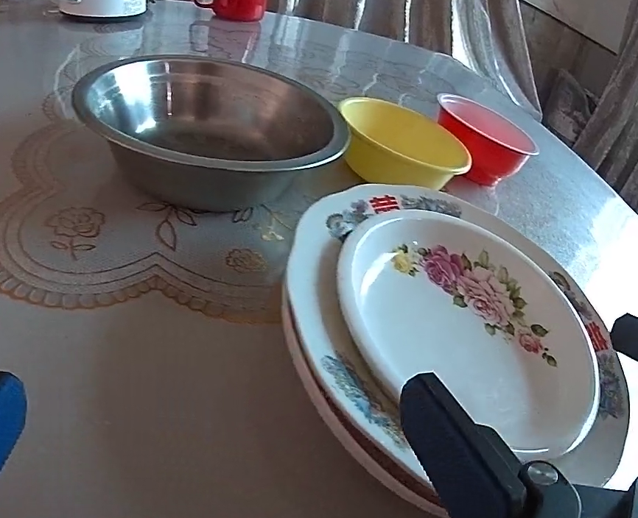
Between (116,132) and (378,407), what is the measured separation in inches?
6.99

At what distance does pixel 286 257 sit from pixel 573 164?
22.78 inches

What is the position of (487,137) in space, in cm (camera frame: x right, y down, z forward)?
(15.4, -10.4, 37.4)

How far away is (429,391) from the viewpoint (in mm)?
104

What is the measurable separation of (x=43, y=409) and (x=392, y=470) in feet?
0.426

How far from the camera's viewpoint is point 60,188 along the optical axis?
24.0 cm

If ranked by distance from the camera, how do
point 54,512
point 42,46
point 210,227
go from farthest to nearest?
1. point 42,46
2. point 210,227
3. point 54,512

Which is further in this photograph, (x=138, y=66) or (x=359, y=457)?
(x=138, y=66)

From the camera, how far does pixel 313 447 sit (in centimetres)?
17.4

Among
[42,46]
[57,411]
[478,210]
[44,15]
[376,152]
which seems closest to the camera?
[57,411]

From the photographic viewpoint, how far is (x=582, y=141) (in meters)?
2.238

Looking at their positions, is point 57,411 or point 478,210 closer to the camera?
point 57,411

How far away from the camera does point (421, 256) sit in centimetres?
25.7

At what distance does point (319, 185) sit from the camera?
32.7 cm

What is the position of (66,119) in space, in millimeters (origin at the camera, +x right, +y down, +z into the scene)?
(-192, -110, 301)

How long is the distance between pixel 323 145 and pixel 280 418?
6.63 inches

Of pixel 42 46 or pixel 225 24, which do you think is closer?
pixel 42 46

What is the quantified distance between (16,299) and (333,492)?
0.163 metres

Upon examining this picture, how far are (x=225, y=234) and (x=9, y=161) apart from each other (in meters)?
0.157

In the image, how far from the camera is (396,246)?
0.811 feet

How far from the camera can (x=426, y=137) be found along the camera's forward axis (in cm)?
38.8

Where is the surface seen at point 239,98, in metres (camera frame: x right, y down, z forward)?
(-0.056, -0.118, 0.317)

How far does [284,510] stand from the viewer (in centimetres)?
15.0
